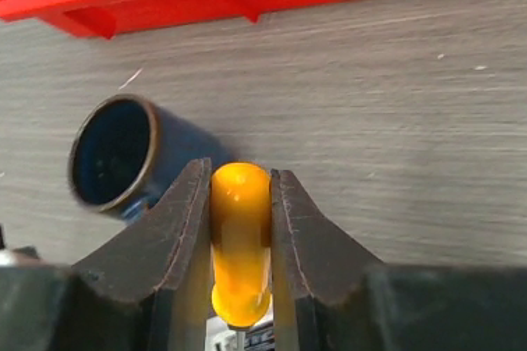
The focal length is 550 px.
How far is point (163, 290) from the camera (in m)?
0.067
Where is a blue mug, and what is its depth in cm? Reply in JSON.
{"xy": [133, 145], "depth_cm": 31.8}
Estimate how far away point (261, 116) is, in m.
0.333
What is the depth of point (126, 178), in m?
0.318
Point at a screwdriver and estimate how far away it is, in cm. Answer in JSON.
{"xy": [241, 184], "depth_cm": 12.5}
